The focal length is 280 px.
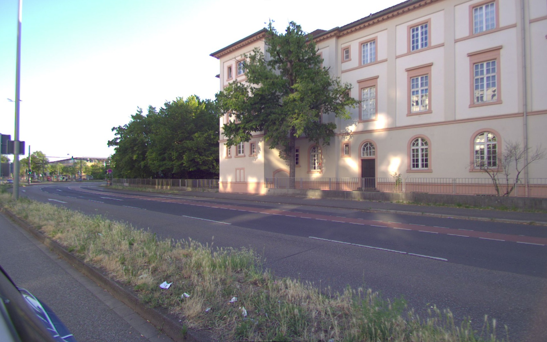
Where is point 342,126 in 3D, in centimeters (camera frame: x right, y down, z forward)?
(584, -338, 2284)

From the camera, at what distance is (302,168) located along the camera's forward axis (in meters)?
24.7

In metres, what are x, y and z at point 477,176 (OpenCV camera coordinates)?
(12.23, 0.35, 16.70)

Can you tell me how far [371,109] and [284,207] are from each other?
37.1ft

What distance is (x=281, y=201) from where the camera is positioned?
18610 millimetres

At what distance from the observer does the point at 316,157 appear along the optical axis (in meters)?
24.2

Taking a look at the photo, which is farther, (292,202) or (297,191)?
(297,191)

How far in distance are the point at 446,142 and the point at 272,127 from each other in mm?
11075

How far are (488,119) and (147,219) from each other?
18675 mm

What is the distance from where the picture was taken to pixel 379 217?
11.6 metres

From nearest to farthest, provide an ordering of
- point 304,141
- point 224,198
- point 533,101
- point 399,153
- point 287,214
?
point 287,214
point 533,101
point 399,153
point 224,198
point 304,141

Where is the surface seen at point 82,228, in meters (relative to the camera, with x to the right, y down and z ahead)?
(-4.55, 1.39, 6.94)

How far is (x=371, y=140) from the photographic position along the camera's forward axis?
2105 cm

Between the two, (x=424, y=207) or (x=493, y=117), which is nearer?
(x=424, y=207)

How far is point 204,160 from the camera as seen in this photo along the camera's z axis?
30.4m

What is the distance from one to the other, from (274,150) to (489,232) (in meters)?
17.0

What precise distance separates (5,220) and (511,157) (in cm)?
2340

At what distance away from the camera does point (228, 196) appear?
77.4 feet

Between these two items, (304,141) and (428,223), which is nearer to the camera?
(428,223)

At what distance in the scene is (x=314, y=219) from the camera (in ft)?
34.7

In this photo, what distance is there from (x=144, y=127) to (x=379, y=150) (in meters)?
29.2

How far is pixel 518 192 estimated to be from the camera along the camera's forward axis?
50.6ft

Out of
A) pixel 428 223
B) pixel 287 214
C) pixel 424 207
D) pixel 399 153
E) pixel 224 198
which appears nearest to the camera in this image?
pixel 428 223
